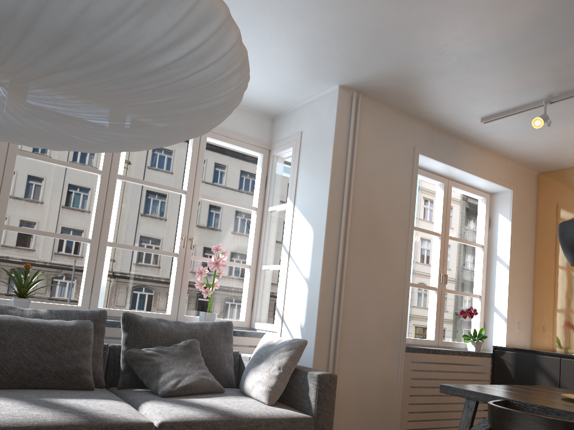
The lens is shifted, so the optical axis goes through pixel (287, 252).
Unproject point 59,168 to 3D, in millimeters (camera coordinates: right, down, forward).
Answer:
(-24522, -9049, 53346)

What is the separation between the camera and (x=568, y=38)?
2.99 meters

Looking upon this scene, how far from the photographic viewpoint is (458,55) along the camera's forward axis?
329 centimetres

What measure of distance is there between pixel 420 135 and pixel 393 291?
55.9 inches

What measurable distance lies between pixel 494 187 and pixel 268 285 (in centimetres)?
2630

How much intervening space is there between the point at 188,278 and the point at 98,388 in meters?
1.32

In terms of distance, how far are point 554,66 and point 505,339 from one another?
2688mm

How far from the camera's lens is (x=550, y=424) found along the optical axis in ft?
6.50

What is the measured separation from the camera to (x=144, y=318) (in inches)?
130

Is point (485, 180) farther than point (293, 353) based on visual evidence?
Yes

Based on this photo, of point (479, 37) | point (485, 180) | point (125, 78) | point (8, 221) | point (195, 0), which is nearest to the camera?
point (195, 0)

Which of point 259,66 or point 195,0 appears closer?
point 195,0

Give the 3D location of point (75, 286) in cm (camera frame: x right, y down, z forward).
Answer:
(-2248, 363, 5266)

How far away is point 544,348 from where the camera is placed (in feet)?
16.6

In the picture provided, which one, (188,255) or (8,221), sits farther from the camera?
(8,221)

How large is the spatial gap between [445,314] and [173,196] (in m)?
30.8

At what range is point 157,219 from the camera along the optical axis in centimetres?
5307

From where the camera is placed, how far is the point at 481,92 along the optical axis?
3.75m

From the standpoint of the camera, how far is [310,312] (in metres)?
3.73

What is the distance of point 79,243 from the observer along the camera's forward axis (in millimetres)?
53314

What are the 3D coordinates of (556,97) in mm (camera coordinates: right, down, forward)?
(2000, -1149, 3681)

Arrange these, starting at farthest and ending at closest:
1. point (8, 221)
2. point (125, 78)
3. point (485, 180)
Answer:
point (8, 221) → point (485, 180) → point (125, 78)

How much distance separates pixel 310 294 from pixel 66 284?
54.2 m
